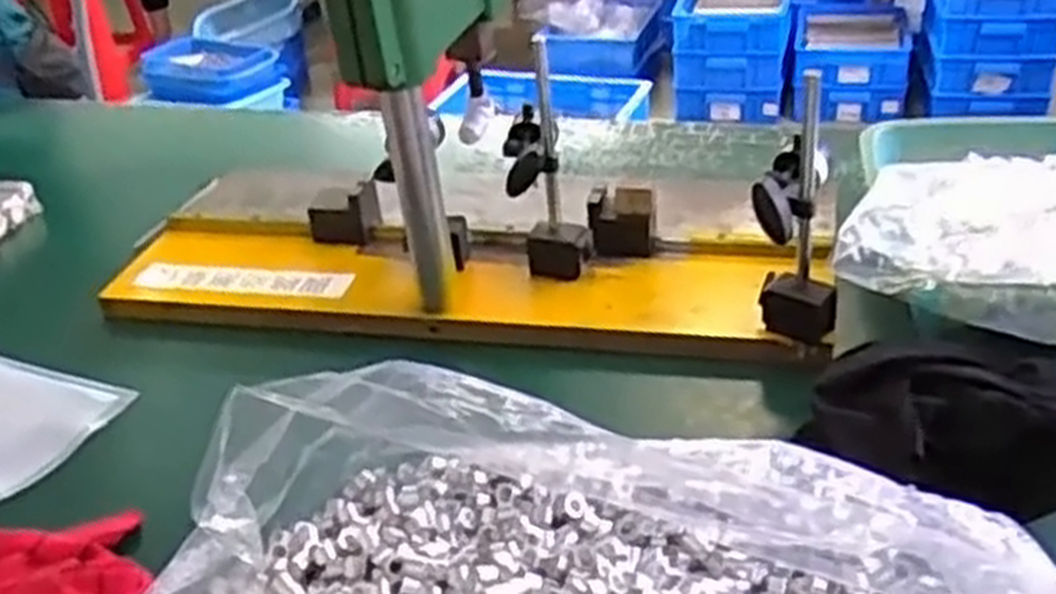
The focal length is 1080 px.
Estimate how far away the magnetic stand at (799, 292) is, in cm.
74.1
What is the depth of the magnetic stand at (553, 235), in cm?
84.2
